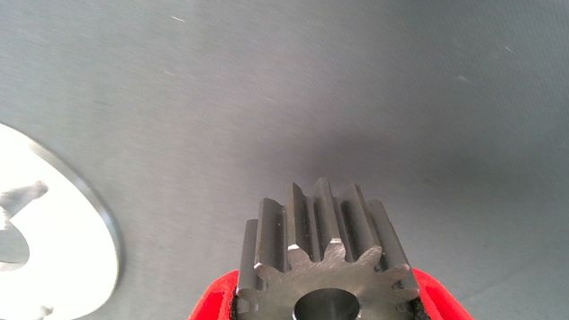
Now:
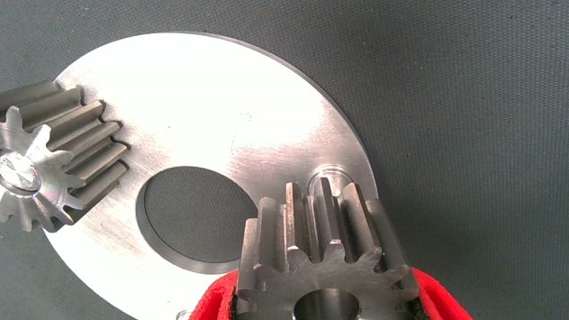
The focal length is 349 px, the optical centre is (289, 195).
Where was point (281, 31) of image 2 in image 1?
out of view
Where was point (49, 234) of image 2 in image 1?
out of view
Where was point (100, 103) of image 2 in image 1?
out of view
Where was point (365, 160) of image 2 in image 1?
[39, 154]
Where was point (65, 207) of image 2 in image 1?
out of view
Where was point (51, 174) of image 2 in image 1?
out of view
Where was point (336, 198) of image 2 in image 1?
on the gripper
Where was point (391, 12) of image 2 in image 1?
out of view
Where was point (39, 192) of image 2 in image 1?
out of view
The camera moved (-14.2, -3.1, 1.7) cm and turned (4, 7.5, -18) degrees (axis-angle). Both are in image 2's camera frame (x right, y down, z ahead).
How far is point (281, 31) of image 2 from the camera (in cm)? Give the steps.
In image 1: out of view, so can't triangulate
Depth ~ 10.6 cm
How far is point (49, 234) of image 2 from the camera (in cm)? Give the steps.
In image 1: out of view, so can't triangulate
Depth ~ 14.7 cm
